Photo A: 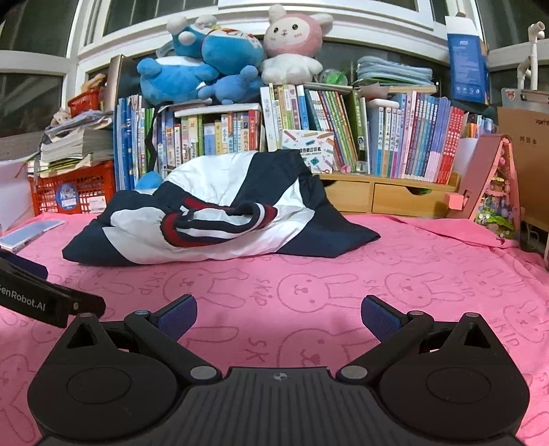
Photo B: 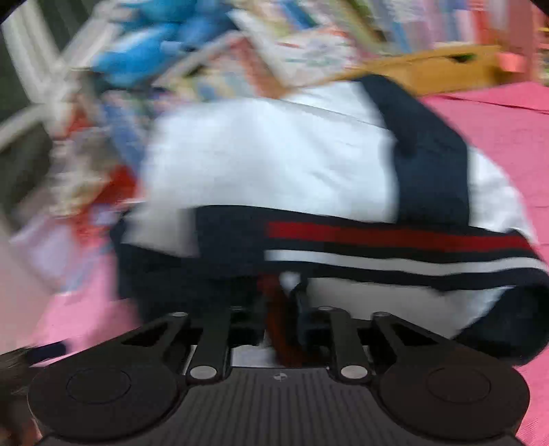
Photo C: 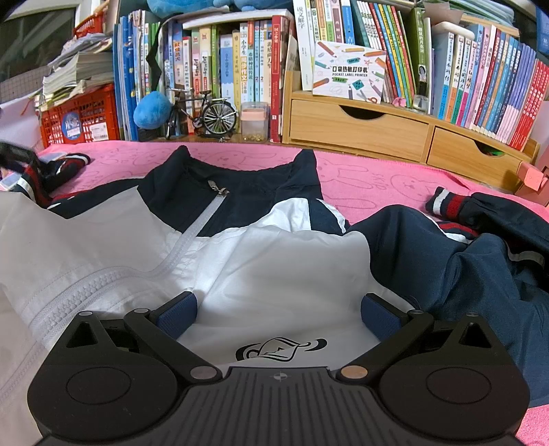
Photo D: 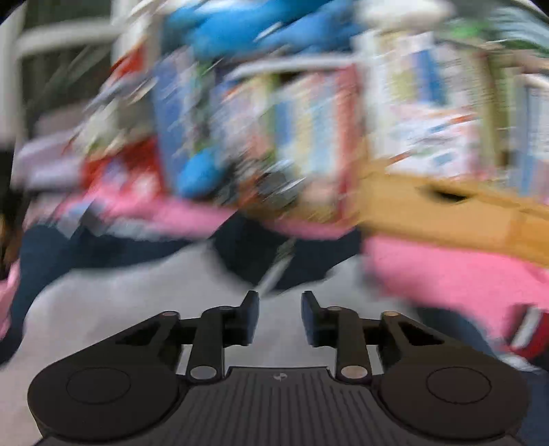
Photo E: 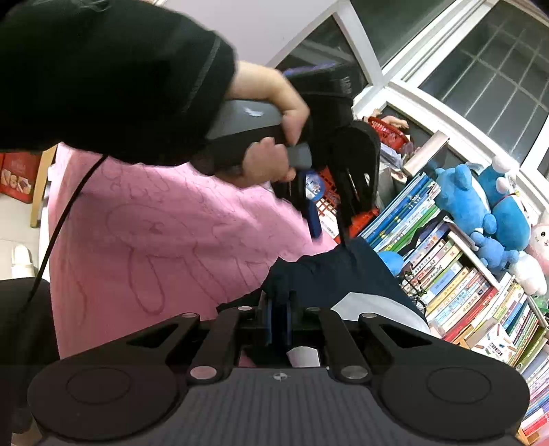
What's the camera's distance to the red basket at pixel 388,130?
24.4 inches
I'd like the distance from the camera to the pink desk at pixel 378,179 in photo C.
12.5 inches
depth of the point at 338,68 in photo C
13.0 inches
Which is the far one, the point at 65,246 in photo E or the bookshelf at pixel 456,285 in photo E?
the bookshelf at pixel 456,285 in photo E
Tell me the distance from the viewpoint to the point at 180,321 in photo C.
4.1 inches
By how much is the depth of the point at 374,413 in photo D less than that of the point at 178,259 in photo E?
5.2 inches
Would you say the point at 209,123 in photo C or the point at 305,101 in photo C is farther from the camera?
the point at 209,123 in photo C
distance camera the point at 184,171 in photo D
15.6 inches
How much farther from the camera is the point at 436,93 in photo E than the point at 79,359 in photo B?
28.7 inches
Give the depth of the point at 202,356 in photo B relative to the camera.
2.4 inches
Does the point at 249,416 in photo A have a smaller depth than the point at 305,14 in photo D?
yes
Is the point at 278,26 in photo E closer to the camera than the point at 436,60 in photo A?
yes
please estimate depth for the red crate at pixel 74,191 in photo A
20.5 inches
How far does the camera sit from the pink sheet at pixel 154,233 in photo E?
6.8 inches
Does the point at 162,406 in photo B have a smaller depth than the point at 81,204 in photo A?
yes
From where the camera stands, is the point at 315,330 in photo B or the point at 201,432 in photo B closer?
the point at 201,432 in photo B
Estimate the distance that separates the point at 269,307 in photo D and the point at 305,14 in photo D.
15.7 inches
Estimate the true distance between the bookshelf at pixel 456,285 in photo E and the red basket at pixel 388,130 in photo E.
17.4 inches
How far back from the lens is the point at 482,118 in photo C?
12.7 inches
